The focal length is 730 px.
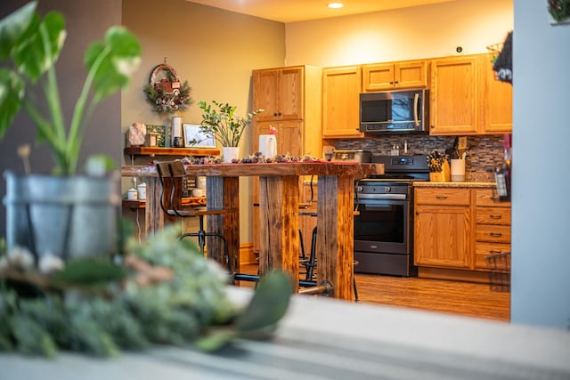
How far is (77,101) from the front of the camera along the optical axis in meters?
2.97

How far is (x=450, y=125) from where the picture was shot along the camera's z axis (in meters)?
7.05

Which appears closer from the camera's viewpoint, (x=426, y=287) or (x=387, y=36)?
(x=426, y=287)

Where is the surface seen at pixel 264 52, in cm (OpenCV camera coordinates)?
(-23, -156, 826)

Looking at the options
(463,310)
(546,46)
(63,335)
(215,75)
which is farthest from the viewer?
(215,75)

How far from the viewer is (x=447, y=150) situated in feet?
24.0

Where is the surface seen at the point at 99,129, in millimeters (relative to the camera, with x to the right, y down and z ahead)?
(-765, -249, 3006)

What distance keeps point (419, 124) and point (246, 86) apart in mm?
2080

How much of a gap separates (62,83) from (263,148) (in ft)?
6.30

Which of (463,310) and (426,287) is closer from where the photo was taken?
(463,310)

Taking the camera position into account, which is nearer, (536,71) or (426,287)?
(536,71)

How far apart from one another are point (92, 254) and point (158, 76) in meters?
6.26

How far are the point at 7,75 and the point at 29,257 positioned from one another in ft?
0.86

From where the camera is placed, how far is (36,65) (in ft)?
3.33

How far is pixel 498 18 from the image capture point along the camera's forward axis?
23.1ft

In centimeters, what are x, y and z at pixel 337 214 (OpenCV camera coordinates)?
(31, 15, 433)

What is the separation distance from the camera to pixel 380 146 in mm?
7793

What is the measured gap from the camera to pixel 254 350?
88cm

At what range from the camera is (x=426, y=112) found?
7.12 m

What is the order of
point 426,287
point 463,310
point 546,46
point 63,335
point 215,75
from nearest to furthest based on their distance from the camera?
1. point 63,335
2. point 546,46
3. point 463,310
4. point 426,287
5. point 215,75

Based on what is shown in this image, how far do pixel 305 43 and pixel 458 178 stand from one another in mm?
2430

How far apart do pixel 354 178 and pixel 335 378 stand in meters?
3.85

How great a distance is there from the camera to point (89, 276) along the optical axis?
86cm
